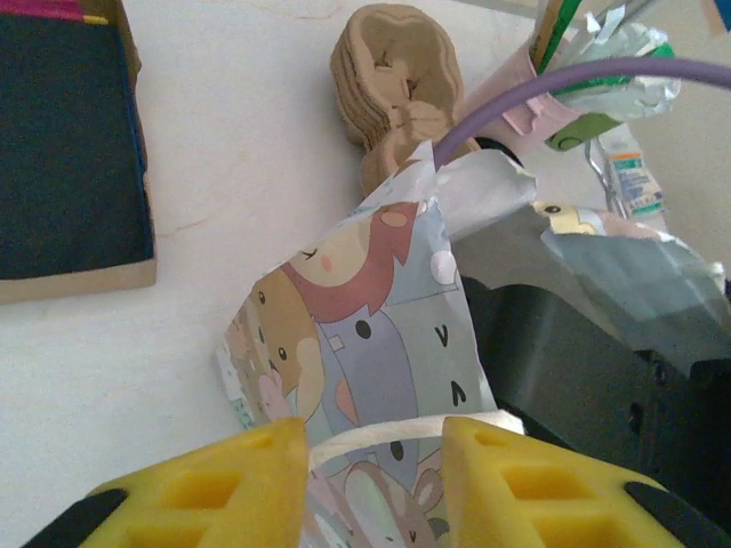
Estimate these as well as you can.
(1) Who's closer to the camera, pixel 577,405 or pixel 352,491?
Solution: pixel 577,405
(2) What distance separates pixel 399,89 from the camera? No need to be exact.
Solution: 42cm
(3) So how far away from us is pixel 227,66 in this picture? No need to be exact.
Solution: 40cm
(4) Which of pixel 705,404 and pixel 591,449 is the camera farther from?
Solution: pixel 705,404
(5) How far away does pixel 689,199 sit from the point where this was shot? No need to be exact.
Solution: 68cm
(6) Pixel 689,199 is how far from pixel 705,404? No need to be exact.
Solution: 67cm
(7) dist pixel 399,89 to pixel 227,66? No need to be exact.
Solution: 16cm
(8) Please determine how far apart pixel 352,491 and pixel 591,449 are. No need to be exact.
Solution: 9cm
